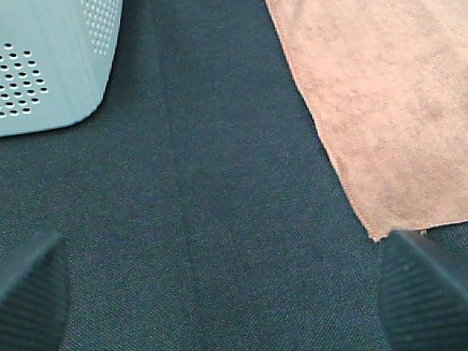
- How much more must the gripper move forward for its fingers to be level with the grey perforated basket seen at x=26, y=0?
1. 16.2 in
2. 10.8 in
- 2
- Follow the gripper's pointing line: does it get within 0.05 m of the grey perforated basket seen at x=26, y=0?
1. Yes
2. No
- 2
